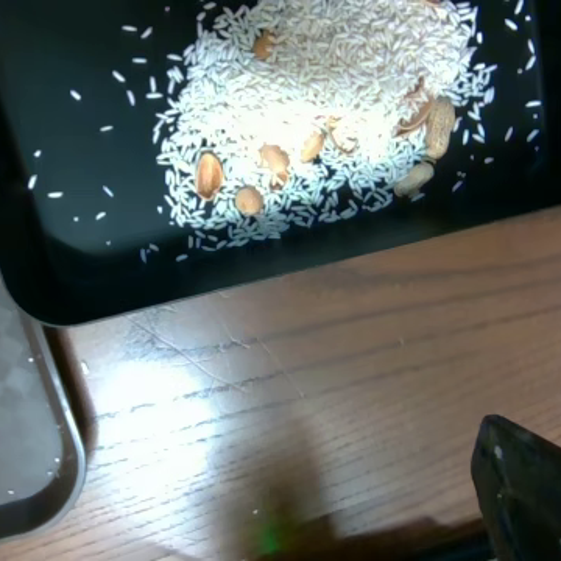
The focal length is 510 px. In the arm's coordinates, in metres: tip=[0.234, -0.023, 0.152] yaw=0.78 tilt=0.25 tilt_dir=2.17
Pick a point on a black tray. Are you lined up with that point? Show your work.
Black tray: at (21, 52)
Going straight down, the gripper lands at: (202, 288)
Error right in the image: about -0.082 m
Error up in the image: about 0.111 m
Image right, in the arm's axes = (cos(yaw), sin(yaw)) = (cos(0.78), sin(0.78)) = (0.711, 0.703)
Image up, in the arm's axes = (-sin(yaw), cos(yaw)) = (-0.703, 0.711)
Move = error right * image right + error up * image up = -0.082 * (0.711, 0.703) + 0.111 * (-0.703, 0.711) = (-0.136, 0.021) m
New position = tip + move = (0.234, -0.023) + (-0.136, 0.021) = (0.098, -0.002) m
Length of the move = sqrt((-0.136)^2 + 0.021^2) = 0.138 m
Lined up (within 0.02 m)? 0.138 >= 0.02, so no
